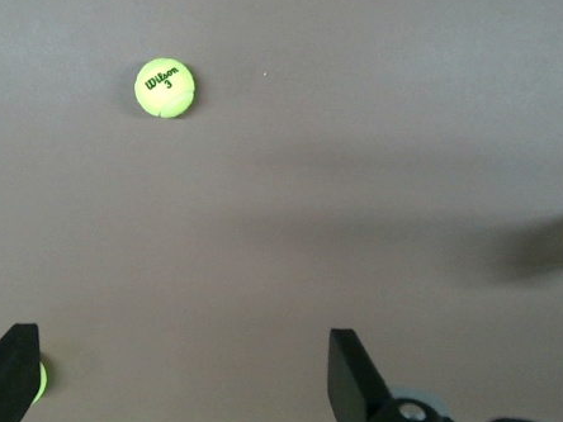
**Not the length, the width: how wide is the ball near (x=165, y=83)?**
6.8 centimetres

